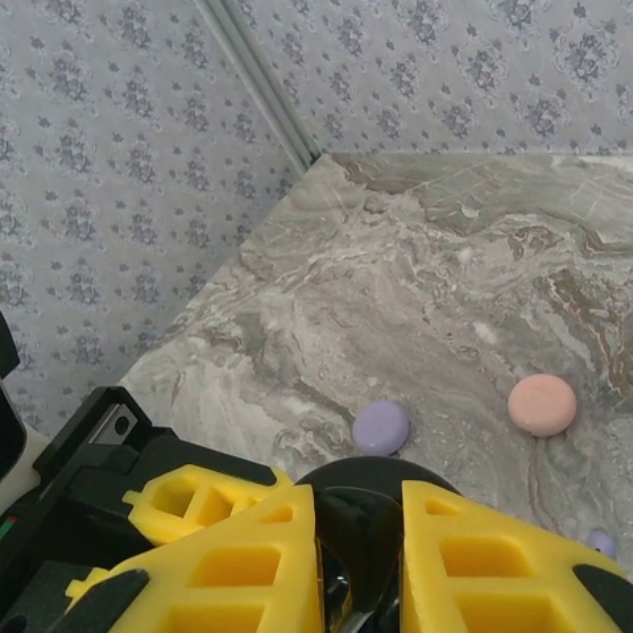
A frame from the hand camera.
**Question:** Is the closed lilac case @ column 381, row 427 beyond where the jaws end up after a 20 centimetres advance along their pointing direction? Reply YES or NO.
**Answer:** YES

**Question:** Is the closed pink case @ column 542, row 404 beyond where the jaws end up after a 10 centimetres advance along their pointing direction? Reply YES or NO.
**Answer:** YES

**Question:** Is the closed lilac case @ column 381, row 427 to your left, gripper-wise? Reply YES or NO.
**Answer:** NO

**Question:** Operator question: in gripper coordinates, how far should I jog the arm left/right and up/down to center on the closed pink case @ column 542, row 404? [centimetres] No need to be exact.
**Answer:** right 14 centimetres, then down 15 centimetres

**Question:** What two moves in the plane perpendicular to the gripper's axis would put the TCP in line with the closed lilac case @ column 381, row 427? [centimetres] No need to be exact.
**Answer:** right 2 centimetres, then down 20 centimetres

